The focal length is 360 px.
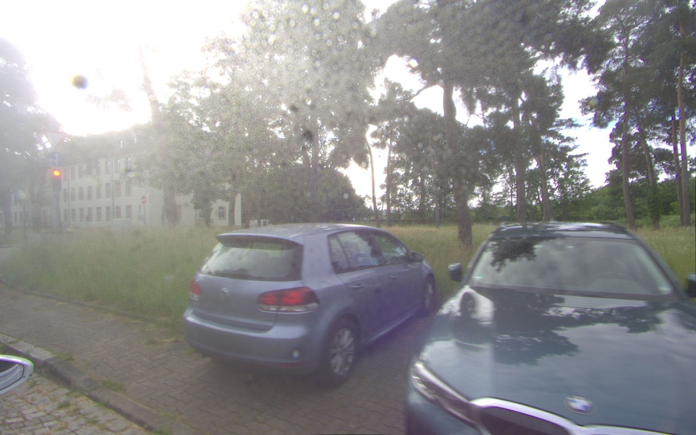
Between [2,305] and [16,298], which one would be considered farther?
[16,298]

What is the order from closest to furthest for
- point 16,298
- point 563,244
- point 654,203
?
1. point 563,244
2. point 16,298
3. point 654,203

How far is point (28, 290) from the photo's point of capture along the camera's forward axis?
7.52m

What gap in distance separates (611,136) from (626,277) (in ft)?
162

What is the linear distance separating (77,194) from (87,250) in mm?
68660

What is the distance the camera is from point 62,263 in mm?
8134

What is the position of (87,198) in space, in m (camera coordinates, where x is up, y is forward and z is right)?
(4.12, 59.93, -43.88)

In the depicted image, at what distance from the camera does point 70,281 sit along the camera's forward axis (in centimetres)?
691

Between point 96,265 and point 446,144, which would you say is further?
point 446,144

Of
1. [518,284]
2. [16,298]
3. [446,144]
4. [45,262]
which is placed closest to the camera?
[518,284]

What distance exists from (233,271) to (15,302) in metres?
6.11

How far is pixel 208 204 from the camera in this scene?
30.2 meters

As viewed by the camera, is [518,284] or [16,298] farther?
[16,298]

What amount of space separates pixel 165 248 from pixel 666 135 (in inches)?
2063

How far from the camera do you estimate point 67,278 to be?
717cm

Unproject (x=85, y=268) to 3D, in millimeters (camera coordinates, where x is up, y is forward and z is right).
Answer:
(-898, 7422, -5493)

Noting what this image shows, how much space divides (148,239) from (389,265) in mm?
5793

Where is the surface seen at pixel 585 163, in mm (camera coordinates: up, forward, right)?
(7238, 44342, 29590)

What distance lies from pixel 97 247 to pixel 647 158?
50.7 meters

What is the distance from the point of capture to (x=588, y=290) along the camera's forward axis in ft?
11.5

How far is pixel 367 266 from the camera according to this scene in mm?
3971

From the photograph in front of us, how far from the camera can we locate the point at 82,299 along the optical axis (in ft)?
20.8

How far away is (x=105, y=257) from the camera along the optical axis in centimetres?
690
